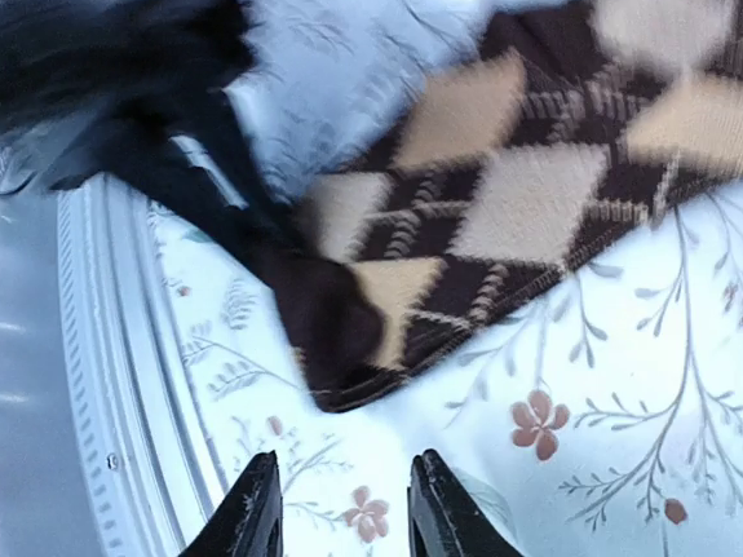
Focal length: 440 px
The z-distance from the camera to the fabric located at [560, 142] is 12 centimetres.
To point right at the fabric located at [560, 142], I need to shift 7 centimetres to the right and 6 centimetres up.
